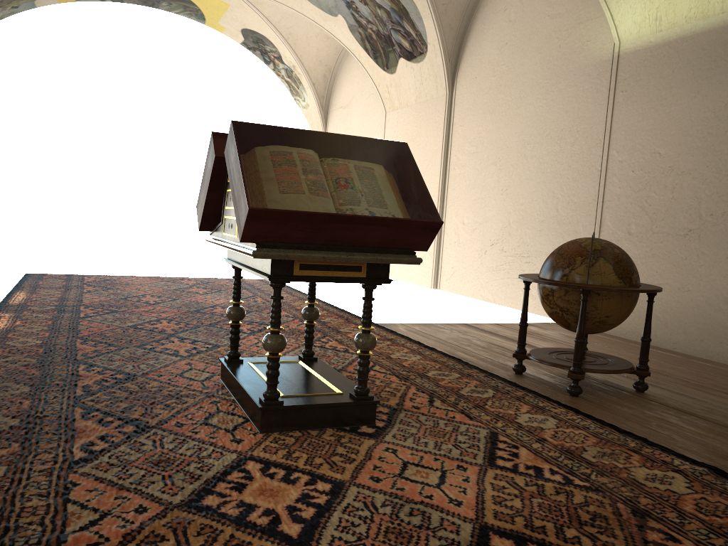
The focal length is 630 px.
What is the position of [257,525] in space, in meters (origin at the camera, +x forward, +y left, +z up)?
(2.80, 0.47, -1.07)

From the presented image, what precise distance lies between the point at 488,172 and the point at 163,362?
8299 millimetres

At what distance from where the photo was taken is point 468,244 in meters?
12.8

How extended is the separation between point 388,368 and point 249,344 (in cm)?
160

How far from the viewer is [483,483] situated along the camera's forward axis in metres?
3.42

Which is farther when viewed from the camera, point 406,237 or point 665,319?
point 665,319

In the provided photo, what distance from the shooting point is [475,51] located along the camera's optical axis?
41.5 ft

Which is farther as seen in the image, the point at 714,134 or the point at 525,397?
the point at 714,134

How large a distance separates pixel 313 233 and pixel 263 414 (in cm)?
118

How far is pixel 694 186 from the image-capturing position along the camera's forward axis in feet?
25.9

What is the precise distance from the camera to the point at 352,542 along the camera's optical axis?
2.72 m

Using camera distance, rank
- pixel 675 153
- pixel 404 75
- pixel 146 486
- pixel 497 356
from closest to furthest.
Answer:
pixel 146 486, pixel 497 356, pixel 675 153, pixel 404 75

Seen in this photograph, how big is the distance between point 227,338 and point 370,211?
11.7 feet

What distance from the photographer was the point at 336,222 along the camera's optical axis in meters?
3.74

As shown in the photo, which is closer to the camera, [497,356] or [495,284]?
[497,356]

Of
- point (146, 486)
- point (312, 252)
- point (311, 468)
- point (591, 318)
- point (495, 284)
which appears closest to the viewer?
point (146, 486)

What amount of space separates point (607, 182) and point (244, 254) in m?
7.02

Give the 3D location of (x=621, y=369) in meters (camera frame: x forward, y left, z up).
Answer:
(5.63, -2.30, -0.75)

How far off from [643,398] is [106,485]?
4514mm

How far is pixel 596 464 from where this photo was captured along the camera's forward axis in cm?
383

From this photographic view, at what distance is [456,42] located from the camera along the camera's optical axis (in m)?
13.1

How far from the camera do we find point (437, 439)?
160 inches

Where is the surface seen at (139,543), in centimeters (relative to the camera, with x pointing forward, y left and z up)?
(259, 92, -106)
